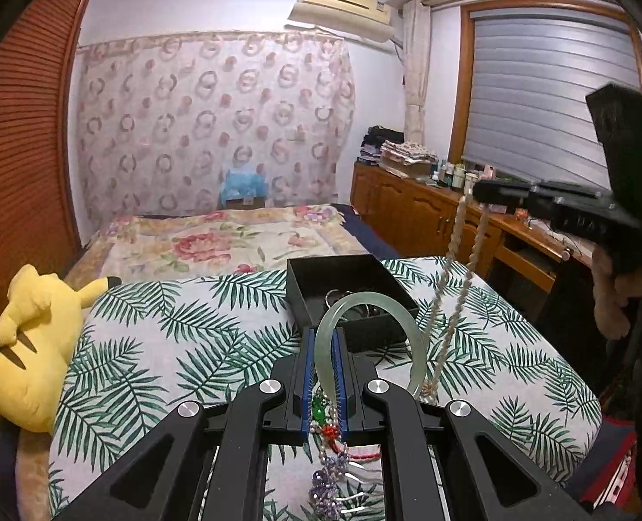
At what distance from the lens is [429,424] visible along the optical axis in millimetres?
61

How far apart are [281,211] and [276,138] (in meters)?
0.86

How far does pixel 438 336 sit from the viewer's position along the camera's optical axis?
1.058ft

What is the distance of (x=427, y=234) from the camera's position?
5.221 ft

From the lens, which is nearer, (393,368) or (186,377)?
(186,377)

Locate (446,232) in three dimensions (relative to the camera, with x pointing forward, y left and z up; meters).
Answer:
(1.448, -0.742, 0.169)

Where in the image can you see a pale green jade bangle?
(369, 310)

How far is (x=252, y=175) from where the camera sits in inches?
78.75

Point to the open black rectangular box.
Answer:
[300, 280]

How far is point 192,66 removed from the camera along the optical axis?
140.2 cm

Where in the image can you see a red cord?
(361, 457)

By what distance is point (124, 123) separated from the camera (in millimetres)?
1371

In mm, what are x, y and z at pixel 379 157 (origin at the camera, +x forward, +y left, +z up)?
(2049, -481, 862)

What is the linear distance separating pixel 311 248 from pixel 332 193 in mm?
1266

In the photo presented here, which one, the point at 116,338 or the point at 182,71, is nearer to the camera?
the point at 116,338

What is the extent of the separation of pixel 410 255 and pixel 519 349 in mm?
1515

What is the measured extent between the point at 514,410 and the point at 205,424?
32.7cm

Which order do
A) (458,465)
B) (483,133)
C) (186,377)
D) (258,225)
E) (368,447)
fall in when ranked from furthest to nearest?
(483,133) → (258,225) → (186,377) → (368,447) → (458,465)

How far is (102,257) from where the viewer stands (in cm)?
81.6

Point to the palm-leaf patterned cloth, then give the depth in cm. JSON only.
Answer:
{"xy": [186, 329], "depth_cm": 28.7}

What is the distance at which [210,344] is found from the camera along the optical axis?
27.3 cm
